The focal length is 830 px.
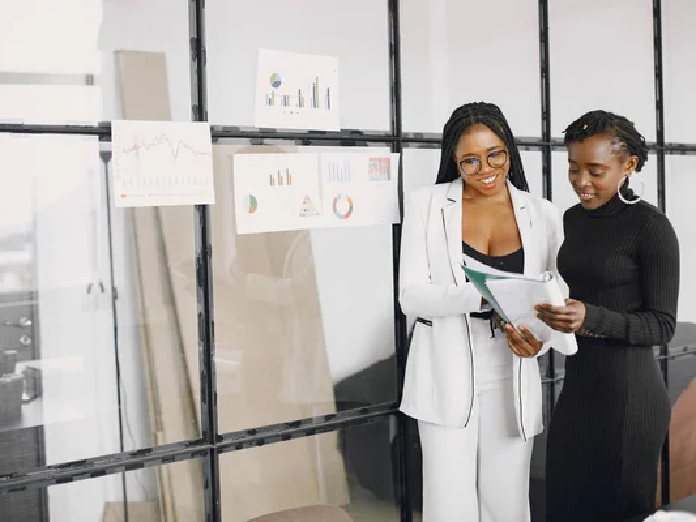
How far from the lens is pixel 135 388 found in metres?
2.37

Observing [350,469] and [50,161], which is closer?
[50,161]

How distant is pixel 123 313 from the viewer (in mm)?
2348

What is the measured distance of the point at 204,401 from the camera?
8.14 feet

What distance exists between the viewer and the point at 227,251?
2507 mm

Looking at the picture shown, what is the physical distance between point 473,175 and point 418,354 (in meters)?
0.58

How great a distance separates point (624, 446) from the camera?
7.73 feet

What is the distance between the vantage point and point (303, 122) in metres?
2.64

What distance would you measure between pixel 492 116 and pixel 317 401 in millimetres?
1067

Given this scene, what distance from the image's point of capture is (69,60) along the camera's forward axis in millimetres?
2246

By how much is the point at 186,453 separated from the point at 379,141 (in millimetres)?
1192

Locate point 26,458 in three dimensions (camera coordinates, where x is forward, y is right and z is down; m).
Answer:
(2.23, -0.86, 0.53)

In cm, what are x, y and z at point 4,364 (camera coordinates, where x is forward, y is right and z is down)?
(218, -90, 27)

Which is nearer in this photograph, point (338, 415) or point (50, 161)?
point (50, 161)

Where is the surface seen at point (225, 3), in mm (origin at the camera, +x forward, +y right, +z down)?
(2488, -369, -775)

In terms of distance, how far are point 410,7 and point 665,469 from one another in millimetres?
2374

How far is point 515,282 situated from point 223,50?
1.12 m

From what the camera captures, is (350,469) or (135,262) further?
(350,469)

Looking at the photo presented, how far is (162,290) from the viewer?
2.41 metres

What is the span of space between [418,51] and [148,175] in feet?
3.60

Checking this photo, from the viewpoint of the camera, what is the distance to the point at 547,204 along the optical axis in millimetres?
2672
